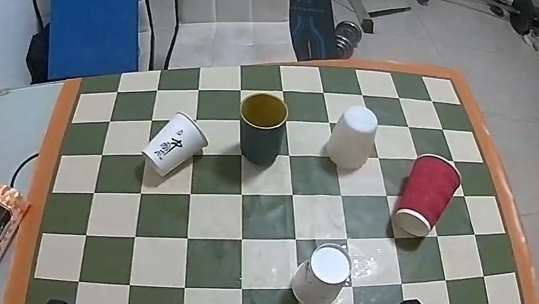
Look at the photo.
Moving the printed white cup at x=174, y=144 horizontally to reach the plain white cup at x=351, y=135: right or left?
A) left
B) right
B) right
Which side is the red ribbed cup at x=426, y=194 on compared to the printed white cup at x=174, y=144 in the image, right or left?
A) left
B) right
B) right
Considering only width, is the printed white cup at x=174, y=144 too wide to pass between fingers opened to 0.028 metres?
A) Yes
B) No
A) Yes
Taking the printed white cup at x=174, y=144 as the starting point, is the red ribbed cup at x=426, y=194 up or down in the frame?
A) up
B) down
B) down
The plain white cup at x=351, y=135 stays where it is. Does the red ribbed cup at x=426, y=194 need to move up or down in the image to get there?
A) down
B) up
B) up
